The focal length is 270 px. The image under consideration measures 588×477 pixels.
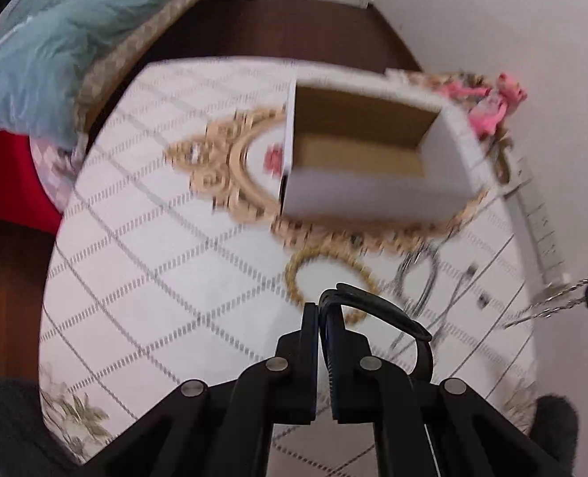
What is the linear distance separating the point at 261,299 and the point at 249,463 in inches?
7.25

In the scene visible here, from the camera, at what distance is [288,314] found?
0.732 feet

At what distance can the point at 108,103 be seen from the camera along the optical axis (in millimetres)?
504

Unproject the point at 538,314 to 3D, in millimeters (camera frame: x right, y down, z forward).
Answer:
(687, 222, 518)

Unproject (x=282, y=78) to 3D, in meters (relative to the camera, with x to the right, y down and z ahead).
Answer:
(-0.022, -0.235, 0.352)

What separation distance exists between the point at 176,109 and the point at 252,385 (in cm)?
34.8

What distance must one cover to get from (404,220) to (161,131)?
30.2cm

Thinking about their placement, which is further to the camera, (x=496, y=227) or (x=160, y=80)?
(x=160, y=80)

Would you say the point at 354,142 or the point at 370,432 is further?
the point at 354,142

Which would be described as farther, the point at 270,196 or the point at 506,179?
the point at 506,179

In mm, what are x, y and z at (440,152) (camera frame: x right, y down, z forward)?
(166, -100, 270)

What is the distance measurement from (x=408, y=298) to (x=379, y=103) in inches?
8.30

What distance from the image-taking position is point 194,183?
0.264 m

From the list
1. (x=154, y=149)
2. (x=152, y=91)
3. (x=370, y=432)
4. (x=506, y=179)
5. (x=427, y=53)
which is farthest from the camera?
(x=427, y=53)

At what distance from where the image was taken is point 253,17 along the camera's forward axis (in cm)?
134.3

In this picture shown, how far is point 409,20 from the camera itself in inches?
45.71

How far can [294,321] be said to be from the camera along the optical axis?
0.726ft

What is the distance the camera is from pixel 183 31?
1.201 meters

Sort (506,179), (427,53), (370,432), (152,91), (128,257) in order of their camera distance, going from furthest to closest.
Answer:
(427,53) > (506,179) > (152,91) > (128,257) > (370,432)

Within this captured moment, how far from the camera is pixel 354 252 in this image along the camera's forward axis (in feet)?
0.830

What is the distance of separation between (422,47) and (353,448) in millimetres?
1658

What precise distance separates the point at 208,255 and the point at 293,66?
32.4 cm

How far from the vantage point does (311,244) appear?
0.251m
